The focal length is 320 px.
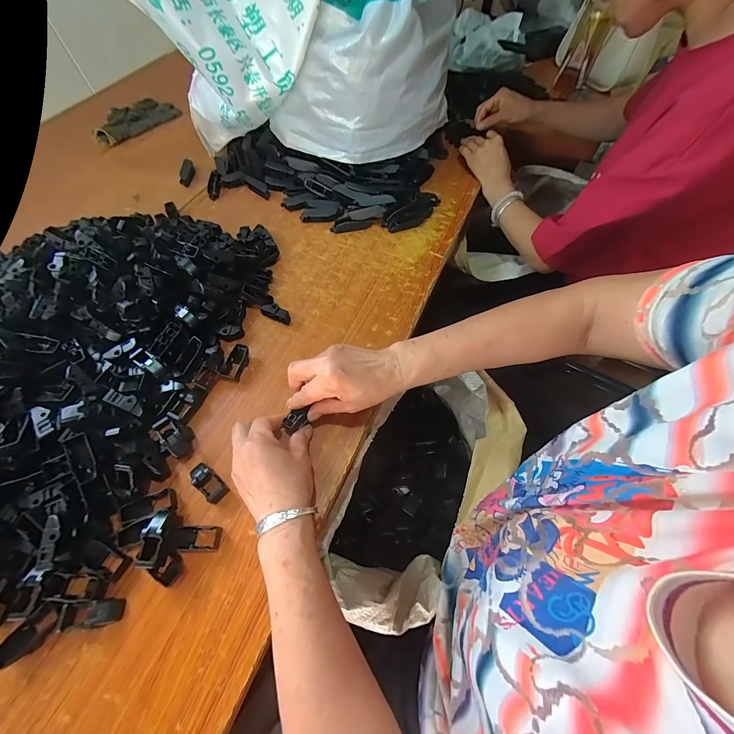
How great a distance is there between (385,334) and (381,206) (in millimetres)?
254

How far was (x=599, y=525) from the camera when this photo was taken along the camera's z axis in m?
0.209

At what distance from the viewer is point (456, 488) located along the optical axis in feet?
1.587

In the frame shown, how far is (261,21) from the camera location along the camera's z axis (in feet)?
1.459

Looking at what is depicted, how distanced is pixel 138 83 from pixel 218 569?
1.096 m

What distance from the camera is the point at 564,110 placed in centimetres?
64.1

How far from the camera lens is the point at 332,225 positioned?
57.7 cm

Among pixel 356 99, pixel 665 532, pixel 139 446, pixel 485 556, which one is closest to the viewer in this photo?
pixel 665 532

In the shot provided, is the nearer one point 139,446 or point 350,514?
point 139,446

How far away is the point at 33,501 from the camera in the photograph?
34.2 cm

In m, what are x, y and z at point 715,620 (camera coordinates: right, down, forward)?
(0.158, 0.115, 0.143)

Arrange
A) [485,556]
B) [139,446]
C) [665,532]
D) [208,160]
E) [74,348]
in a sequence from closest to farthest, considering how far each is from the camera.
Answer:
[665,532], [485,556], [139,446], [74,348], [208,160]

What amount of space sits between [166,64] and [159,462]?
954 mm

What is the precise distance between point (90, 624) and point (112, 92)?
1.109 m

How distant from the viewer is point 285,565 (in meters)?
0.271

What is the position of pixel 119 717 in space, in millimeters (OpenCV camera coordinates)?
(-217, 308, 278)

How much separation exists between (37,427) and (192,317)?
8.09 inches

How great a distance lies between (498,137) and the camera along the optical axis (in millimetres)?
592

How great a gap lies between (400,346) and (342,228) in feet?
1.036

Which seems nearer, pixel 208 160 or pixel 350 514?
pixel 350 514

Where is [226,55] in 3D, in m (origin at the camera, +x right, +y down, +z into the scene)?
(-0.196, -0.436, 0.443)

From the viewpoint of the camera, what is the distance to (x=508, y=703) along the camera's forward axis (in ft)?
0.595

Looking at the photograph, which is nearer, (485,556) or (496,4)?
(485,556)
